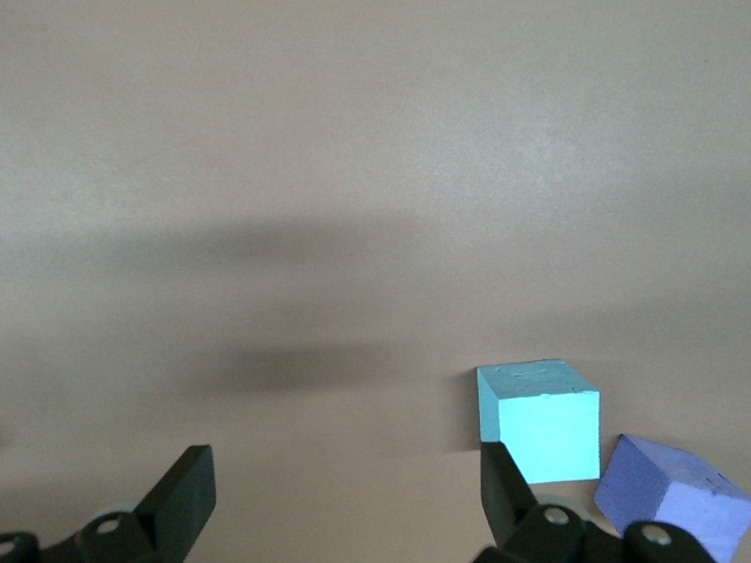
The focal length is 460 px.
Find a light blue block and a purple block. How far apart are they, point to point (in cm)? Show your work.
Light blue block: pixel (539, 419), depth ≈ 27.7 cm
Purple block: pixel (676, 497), depth ≈ 28.8 cm
Difference in the image plane ≈ 10.7 cm
Depth difference = 28.8 - 27.7 = 1.1 cm
Straight-line distance = √(difference in the image plane² + depth difference²) = √(10.7² + 1.1²) = 10.8 cm
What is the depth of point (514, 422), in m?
0.277
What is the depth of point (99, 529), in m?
0.100
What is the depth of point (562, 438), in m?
0.279
